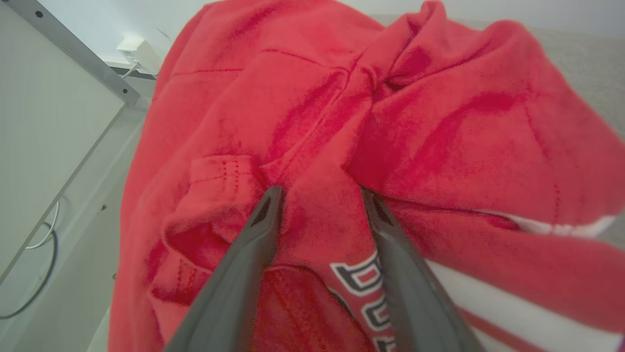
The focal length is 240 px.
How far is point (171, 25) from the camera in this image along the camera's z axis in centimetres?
48.4

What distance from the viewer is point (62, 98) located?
1.629 ft

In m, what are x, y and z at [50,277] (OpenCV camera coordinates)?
(-0.555, 0.197, 0.467)

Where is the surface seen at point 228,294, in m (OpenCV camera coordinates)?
(-0.022, 0.029, 0.061)

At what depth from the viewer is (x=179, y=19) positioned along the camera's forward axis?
0.46 metres

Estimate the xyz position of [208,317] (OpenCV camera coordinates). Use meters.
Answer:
(-0.025, 0.033, 0.057)

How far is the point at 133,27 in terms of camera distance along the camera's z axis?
52.2cm

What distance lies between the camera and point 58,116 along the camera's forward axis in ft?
1.59

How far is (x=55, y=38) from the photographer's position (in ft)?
1.52

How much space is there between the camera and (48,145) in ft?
1.61

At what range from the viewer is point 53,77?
1.609 feet

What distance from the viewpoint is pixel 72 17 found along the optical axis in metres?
0.54
